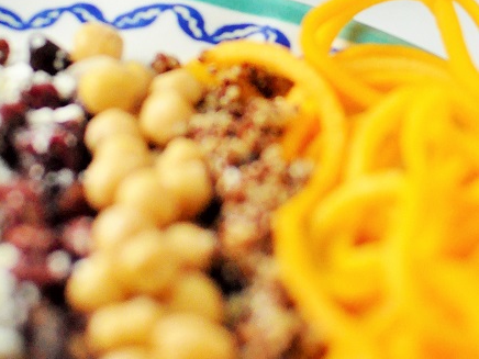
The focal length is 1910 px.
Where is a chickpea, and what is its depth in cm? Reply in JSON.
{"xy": [190, 346], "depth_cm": 25.6}
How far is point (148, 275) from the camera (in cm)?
26.4
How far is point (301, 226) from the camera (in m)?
0.270
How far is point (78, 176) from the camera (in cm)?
28.4
